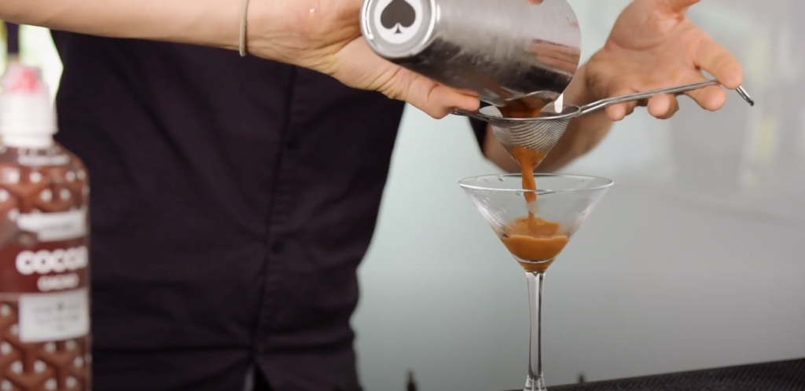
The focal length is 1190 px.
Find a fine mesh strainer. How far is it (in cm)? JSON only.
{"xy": [559, 123], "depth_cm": 89.7}
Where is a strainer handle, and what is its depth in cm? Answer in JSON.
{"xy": [658, 93], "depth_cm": 88.8}
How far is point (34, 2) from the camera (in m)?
0.80
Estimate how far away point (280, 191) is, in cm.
105.6
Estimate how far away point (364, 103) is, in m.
1.12
